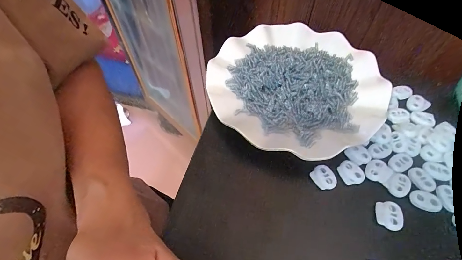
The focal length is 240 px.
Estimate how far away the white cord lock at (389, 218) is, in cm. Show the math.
Edge pixels: (390, 201), (390, 230)
True span ≈ 2.3 cm
Span in the image = 230 - 201 = 29 px
Depth = focal length * true span / span in the image = 240 * 2.3 / 29 = 19.0 cm
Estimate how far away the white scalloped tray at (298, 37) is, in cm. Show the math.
Edge pixels: (205, 90), (391, 90)
True span ≈ 20.0 cm
Span in the image = 391 - 205 = 186 px
Depth = focal length * true span / span in the image = 240 * 20.0 / 186 = 25.8 cm
